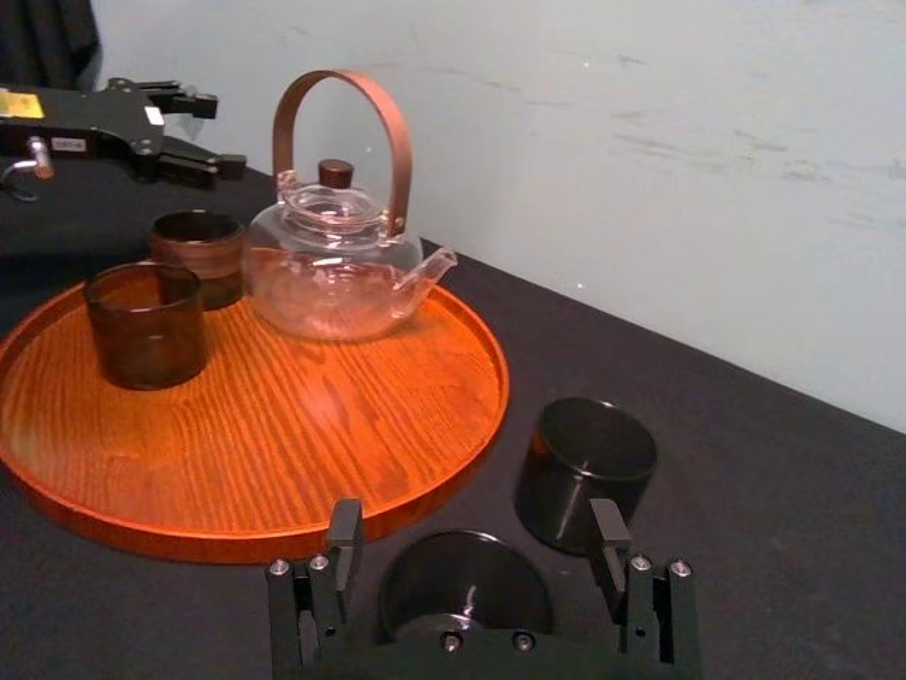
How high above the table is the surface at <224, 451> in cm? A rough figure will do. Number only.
0
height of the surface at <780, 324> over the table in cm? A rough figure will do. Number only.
4
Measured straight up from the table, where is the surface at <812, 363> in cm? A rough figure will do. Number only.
2
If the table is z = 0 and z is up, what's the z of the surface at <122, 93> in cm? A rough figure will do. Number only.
15
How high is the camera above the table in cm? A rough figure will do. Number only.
24
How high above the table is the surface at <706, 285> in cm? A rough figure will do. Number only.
6
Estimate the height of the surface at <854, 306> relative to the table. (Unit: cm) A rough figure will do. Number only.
8
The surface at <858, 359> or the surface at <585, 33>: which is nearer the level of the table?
surface at <858, 359>
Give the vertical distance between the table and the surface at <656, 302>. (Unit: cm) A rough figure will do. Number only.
2
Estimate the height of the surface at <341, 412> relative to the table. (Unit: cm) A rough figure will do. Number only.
0
